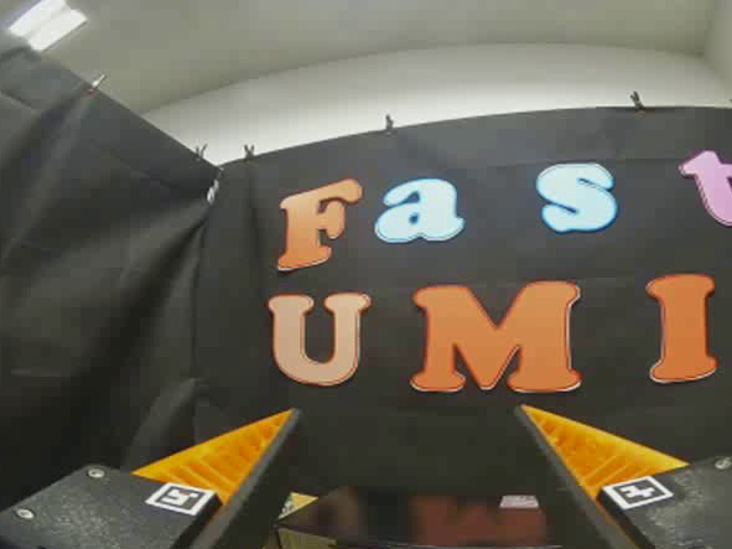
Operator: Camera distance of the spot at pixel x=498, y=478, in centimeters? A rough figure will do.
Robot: The depth is 74 centimeters.
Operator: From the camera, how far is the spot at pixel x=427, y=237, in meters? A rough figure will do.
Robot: It's 0.93 meters away.
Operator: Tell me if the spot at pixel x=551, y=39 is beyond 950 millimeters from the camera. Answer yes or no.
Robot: yes
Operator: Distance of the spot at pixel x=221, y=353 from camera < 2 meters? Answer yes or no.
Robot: yes
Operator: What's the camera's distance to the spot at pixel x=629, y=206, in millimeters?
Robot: It's about 770 millimeters away.
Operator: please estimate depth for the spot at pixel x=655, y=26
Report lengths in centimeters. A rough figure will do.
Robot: Estimated at 153 centimeters.
